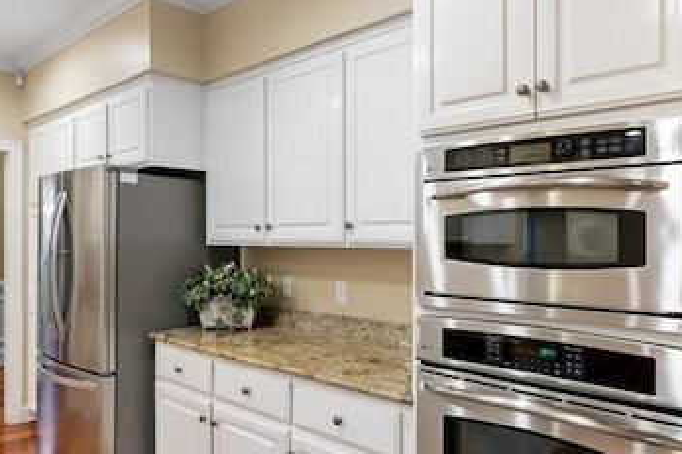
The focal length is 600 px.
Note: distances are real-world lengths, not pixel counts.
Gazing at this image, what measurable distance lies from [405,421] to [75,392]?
6.80ft

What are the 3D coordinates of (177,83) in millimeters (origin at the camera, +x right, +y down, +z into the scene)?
(-887, -764, 3387)

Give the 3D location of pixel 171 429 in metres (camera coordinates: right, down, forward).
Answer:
(-0.84, 1.01, 2.92)

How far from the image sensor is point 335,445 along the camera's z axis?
2.08m

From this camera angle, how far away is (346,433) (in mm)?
2042

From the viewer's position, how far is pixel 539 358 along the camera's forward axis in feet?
5.03

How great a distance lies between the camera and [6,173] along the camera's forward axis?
4.61m

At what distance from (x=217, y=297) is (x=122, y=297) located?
0.47m

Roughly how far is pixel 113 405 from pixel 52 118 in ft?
7.50

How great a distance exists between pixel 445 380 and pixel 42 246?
2.72m

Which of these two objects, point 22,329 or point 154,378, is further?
point 22,329

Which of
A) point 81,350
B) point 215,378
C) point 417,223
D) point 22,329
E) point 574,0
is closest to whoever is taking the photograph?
point 574,0

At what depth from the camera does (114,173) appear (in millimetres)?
3060

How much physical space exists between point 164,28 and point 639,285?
277 centimetres

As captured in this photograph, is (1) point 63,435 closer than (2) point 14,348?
Yes

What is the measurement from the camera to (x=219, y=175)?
3318 millimetres

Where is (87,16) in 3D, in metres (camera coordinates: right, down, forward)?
(-1.50, -1.23, 3.74)

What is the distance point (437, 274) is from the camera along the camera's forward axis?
177 cm

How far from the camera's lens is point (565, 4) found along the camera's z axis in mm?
1582

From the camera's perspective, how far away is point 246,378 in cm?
247

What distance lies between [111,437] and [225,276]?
100cm

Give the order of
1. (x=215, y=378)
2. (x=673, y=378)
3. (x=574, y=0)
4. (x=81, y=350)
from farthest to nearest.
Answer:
(x=81, y=350), (x=215, y=378), (x=574, y=0), (x=673, y=378)

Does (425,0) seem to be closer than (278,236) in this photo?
Yes
